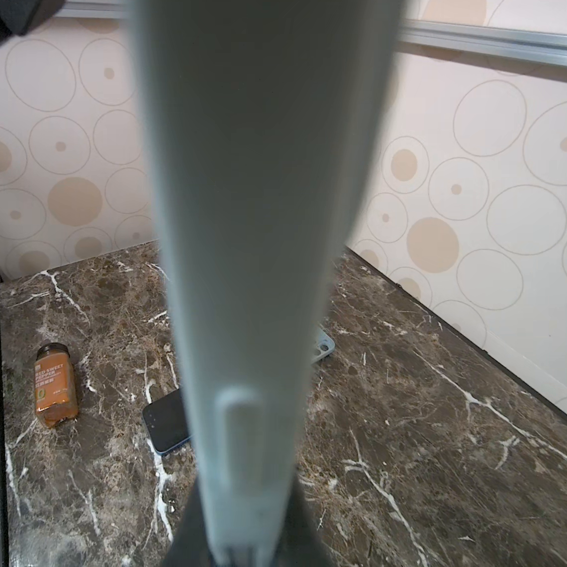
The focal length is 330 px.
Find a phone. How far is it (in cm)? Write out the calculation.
Pixel: (165, 421)
Edges: (159, 398), (177, 448)
Size in the image = √((177 − 159)² + (448 − 398)²) = 53 px
Physical size ≈ 6.9 cm
Distance = focal length × physical size ÷ size in the image = 330 × 6.9 ÷ 53 = 43.0 cm
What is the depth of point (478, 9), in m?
0.50
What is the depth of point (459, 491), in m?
0.41
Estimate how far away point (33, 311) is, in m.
0.60
